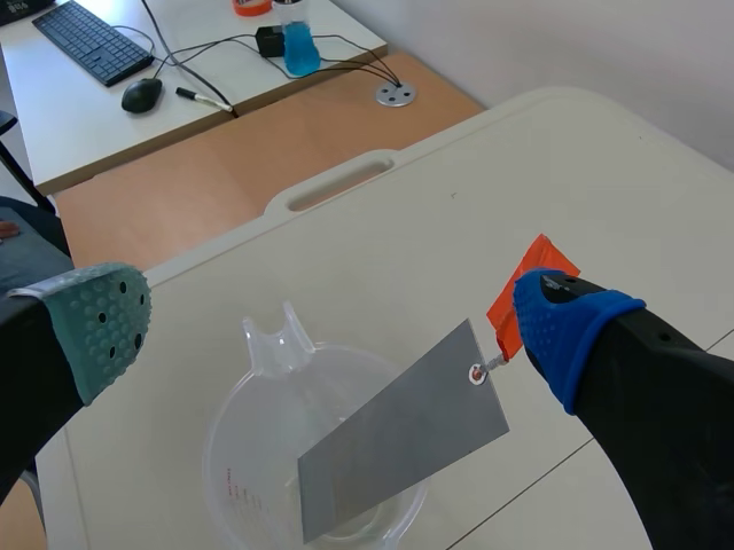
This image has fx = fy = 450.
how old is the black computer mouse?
Can't tell its age from a photo.
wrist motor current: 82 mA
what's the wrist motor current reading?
The wrist motor current reads 82 mA.
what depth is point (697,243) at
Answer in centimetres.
about 33.0 centimeters
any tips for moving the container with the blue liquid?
Keep it upright and move it slowly so the liquid doesn't spill, especially near the electronics.
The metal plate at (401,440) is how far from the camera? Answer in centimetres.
about 18.1 centimeters
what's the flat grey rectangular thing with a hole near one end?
It's a thin, flat plate that looks like metal, with orange tape attached near the hole.
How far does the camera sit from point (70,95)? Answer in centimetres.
about 88.3 centimeters
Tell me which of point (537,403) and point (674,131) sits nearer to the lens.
point (537,403)
